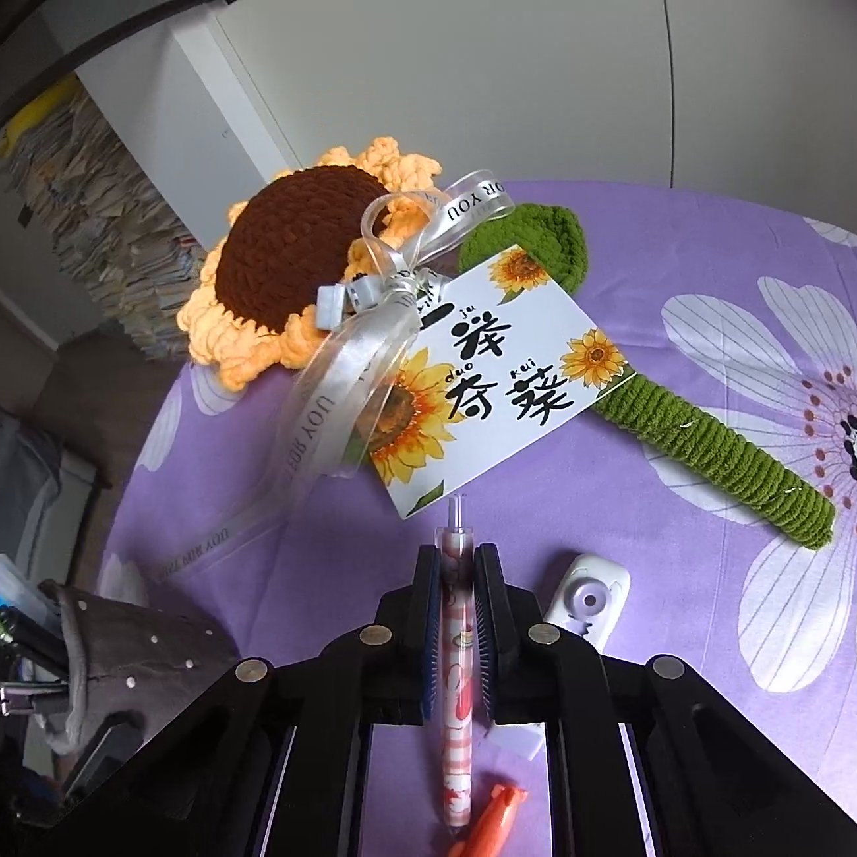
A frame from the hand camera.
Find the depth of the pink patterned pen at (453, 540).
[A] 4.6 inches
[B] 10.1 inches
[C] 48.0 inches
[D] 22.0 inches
[A]
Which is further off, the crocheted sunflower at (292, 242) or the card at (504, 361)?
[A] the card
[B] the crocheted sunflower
[B]
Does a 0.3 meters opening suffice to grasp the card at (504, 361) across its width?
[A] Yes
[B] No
[A]
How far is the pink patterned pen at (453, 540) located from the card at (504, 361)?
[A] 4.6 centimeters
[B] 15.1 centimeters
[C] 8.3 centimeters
[C]
